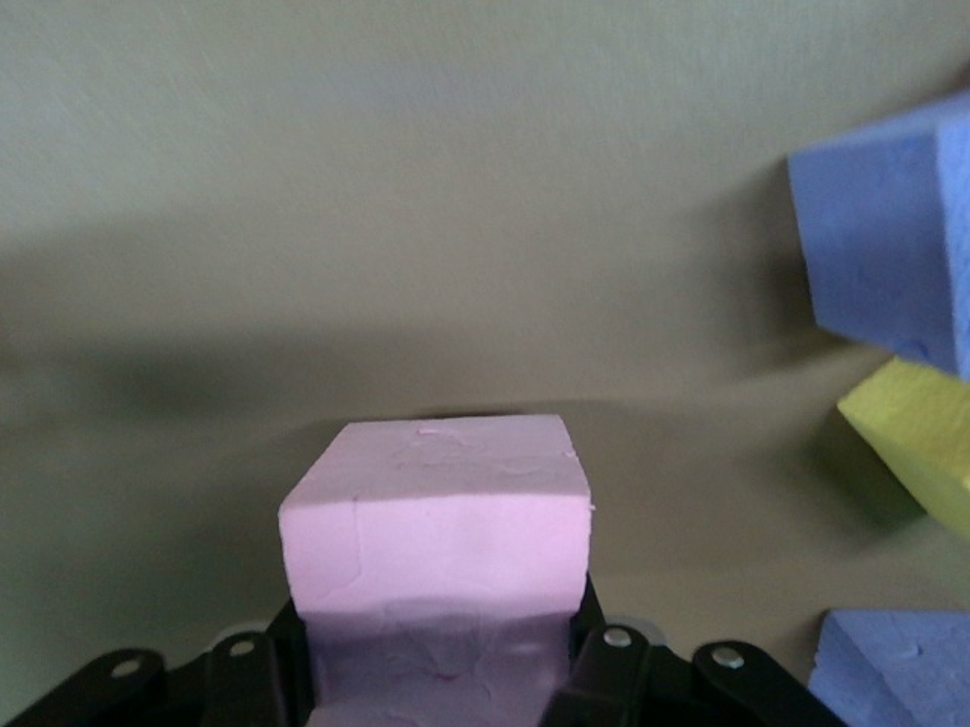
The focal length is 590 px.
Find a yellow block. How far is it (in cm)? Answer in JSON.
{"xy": [911, 409], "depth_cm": 17.9}
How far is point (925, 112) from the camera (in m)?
0.170
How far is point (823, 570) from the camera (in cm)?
22.3
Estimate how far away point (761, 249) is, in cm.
18.9
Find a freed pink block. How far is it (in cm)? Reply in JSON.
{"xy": [435, 536], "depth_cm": 12.1}
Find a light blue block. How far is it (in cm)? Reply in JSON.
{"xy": [881, 193], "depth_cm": 14.5}
